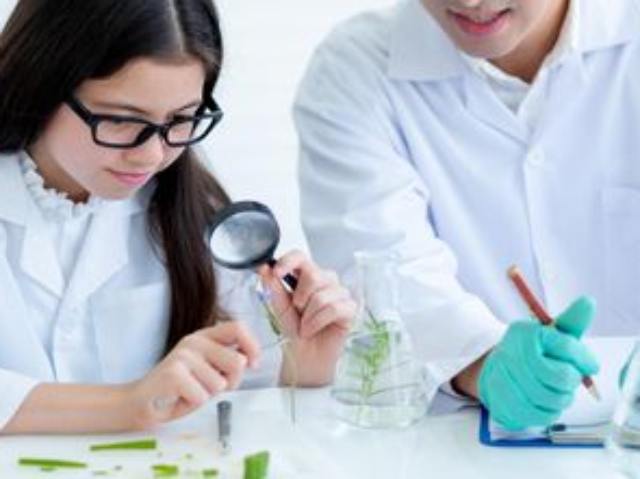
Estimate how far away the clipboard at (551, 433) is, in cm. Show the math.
Opposite edges: (478, 426), (606, 441)
Actual size: about 10.1 cm
Apparent size = sqrt((606 - 478)^2 + (441 - 426)^2) = 129 px
Focal length: about 2300 px
Depth = focal length * actual size / apparent size = 2300 * 10.1 / 129 = 180.1 cm
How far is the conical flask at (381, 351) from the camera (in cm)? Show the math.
Opposite edges: (387, 257), (359, 427)
Actual size: about 13.9 cm
Apparent size = sqrt((387 - 359)^2 + (427 - 257)^2) = 172 px
Depth = focal length * actual size / apparent size = 2300 * 13.9 / 172 = 185.9 cm
